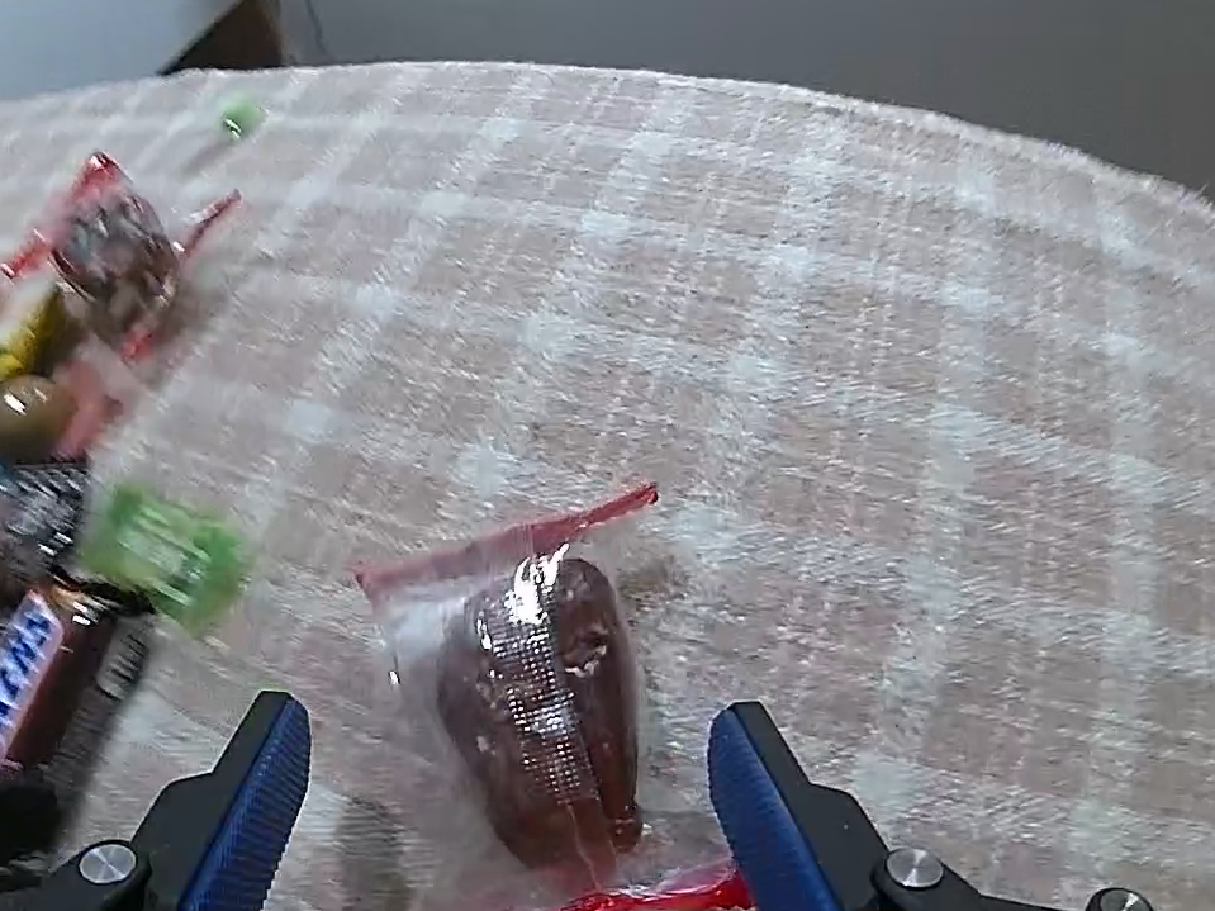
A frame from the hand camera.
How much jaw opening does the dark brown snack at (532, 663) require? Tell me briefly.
Around 2.9 cm across.
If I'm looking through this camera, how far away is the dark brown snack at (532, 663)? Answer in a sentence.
The dark brown snack at (532, 663) sits about 11.6 cm away.
